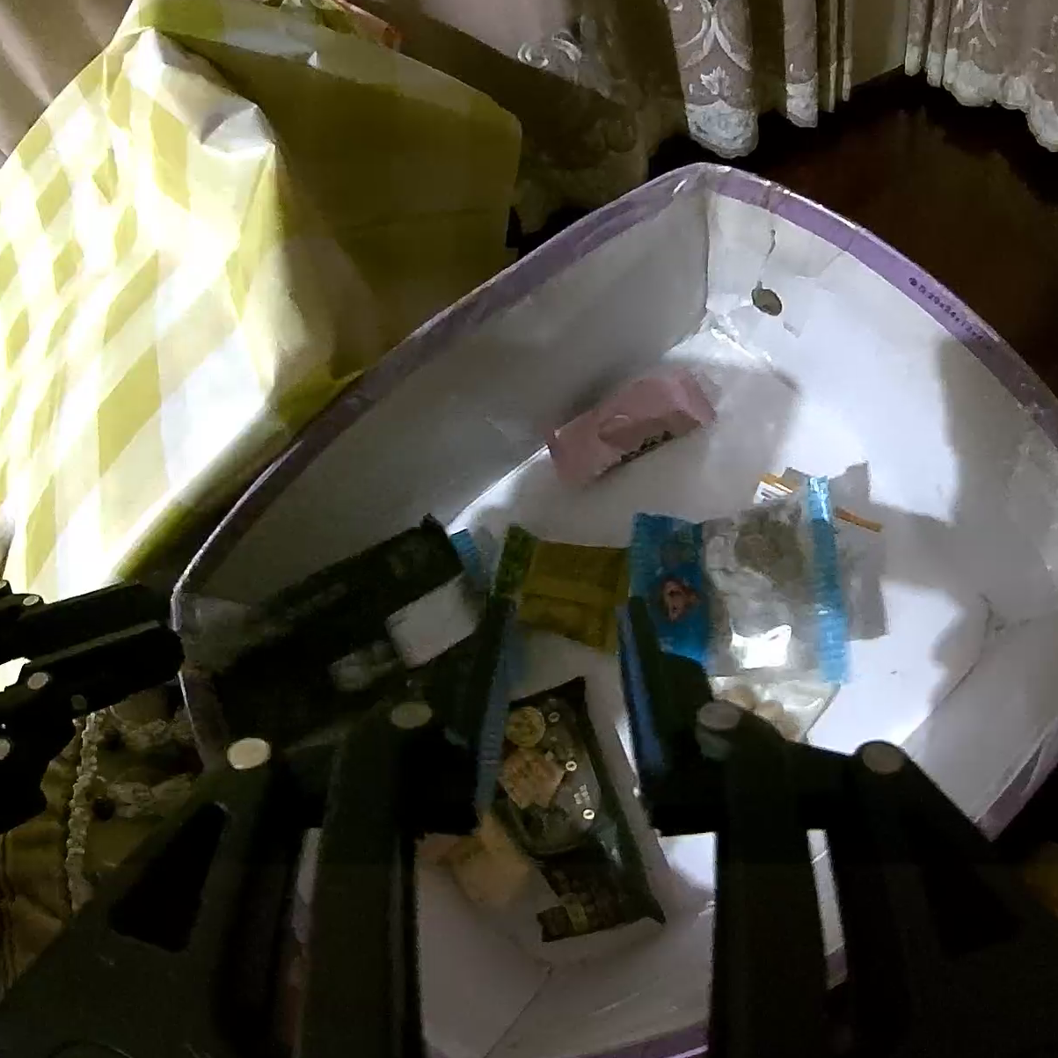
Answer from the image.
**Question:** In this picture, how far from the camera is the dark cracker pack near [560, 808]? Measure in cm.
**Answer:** 21.3

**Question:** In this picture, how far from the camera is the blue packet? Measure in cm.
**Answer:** 23.2

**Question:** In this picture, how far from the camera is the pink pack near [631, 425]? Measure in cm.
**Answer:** 27.2

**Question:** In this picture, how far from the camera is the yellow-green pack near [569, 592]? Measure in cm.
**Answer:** 24.4

